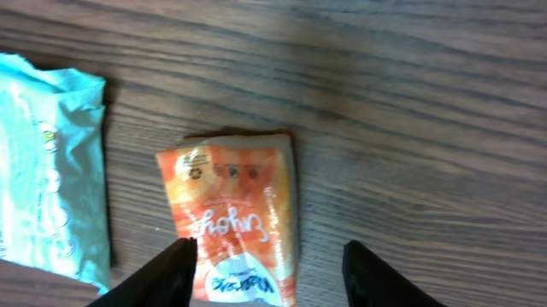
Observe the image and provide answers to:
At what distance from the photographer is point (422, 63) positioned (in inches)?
4.18

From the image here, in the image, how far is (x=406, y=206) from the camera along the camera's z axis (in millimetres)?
126

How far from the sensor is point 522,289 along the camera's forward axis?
13.0cm

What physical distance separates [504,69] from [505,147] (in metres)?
0.03

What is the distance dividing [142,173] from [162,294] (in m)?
0.09

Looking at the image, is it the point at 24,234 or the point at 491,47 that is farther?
the point at 24,234

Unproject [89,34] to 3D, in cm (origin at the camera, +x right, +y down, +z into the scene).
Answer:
(-8.1, -5.3, 12.2)

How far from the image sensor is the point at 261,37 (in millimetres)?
112

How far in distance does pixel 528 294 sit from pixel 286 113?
14.3 centimetres

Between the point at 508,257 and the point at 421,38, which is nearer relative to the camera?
the point at 421,38

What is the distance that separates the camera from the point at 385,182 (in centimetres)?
12.4

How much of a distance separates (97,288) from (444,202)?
20.6 centimetres

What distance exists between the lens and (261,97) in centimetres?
12.0

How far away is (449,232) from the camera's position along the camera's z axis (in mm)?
127

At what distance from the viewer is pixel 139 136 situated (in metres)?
0.14

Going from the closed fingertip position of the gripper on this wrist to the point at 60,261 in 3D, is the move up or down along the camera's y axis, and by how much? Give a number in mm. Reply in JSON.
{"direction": "down", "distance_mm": 21}

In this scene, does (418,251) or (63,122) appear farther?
(418,251)

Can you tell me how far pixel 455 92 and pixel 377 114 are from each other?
0.03 metres

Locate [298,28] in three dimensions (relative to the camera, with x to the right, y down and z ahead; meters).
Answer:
(0.011, -0.049, 0.109)

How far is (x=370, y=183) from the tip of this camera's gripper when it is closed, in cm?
5.8

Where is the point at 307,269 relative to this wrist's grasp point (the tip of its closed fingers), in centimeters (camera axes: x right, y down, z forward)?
(1.9, 2.7, 5.1)

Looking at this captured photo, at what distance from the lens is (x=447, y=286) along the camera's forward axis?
136mm

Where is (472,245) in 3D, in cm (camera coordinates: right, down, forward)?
(9.3, 4.3, 12.7)

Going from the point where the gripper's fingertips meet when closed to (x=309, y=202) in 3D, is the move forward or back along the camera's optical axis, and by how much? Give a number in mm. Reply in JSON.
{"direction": "forward", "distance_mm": 38}

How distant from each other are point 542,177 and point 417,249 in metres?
0.06
